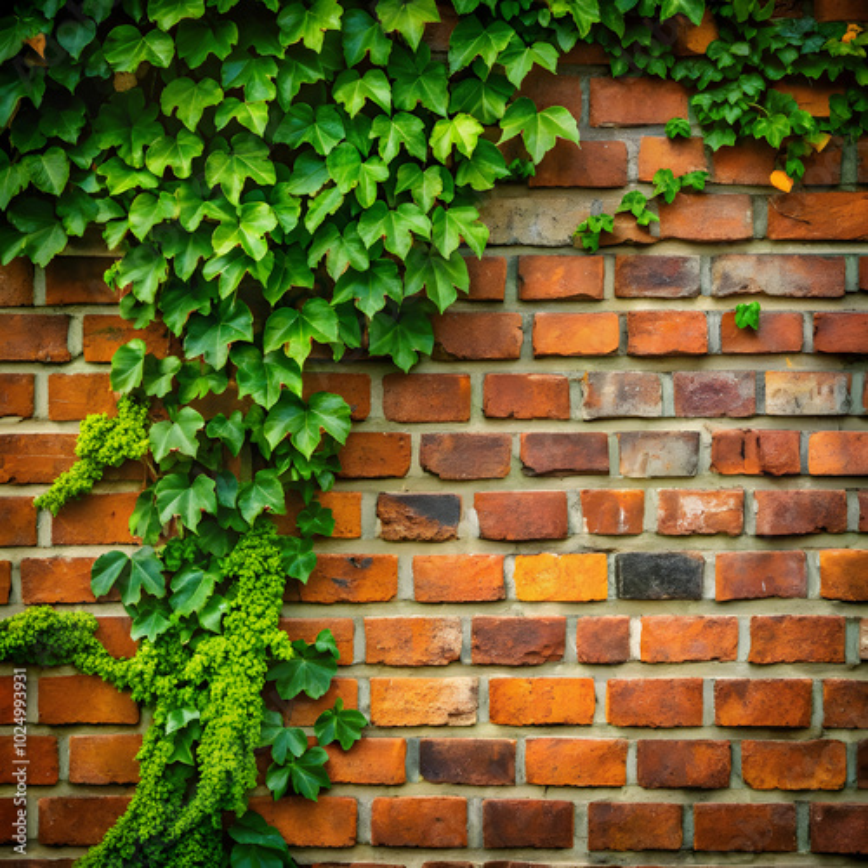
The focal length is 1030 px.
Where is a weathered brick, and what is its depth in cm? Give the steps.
Position in the image: (778, 275)
Edge pixels: (712, 273), (844, 276)
Span in the image = √((844 − 712)² + (276 − 273)²) = 132 px
Actual span ≈ 21.5 cm
Depth = focal length × actual span ÷ span in the image = 1030 × 21.5 ÷ 132 = 167.8 cm
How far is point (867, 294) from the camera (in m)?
1.686
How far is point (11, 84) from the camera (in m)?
1.589
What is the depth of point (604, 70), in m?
1.669
